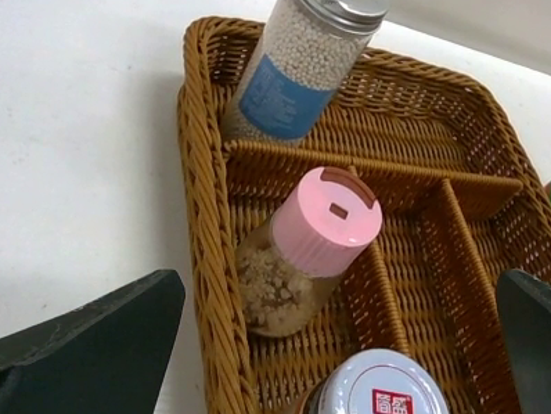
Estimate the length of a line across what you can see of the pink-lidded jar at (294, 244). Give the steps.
Actual span ≈ 5.0 cm
Endpoints: (268, 220), (336, 284)
Span in the image = √((336 - 268)² + (284 - 220)²) = 93 px
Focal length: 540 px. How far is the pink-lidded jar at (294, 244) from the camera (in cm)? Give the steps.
Distance from the camera = focal length × actual span / span in the image = 540 × 5.0 / 93 = 29.0 cm
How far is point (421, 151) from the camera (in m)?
0.502
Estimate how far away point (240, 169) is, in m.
0.349
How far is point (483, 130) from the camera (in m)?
0.508
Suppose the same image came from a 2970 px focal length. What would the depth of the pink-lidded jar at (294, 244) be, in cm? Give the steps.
Distance from the camera = focal length × actual span / span in the image = 2970 × 5.0 / 93 = 159.7 cm
